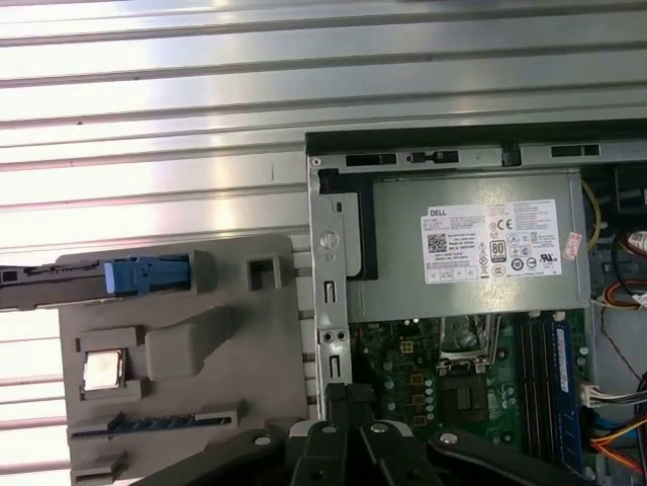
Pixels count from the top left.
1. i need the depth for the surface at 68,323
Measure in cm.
It's 36.3 centimetres away.
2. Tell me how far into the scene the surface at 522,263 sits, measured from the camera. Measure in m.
Maybe 0.222 metres.
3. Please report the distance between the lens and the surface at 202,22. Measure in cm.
38.7 centimetres.
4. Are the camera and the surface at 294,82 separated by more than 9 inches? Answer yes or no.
Yes
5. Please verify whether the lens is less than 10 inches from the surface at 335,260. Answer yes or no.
Yes
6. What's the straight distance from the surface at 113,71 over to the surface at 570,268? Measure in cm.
Straight line: 41.8 centimetres.
